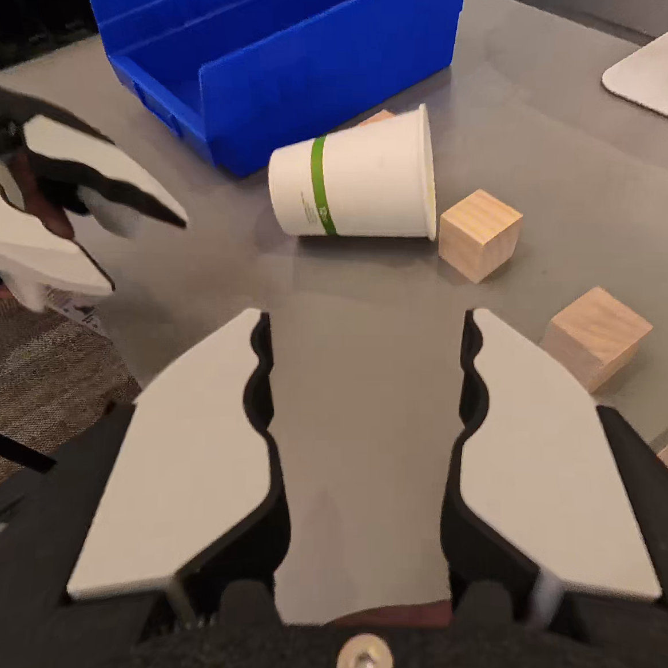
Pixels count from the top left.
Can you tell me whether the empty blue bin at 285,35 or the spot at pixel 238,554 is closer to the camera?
The spot at pixel 238,554.

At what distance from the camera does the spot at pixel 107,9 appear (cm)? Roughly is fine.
Approx. 46 cm.

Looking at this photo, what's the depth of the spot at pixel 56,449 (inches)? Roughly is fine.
Approx. 45 in.

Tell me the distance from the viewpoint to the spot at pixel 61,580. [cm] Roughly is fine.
Approx. 6 cm.

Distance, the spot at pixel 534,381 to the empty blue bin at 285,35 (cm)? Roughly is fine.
Approx. 35 cm.

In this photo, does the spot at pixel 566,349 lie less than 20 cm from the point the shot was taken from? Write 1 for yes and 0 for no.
0

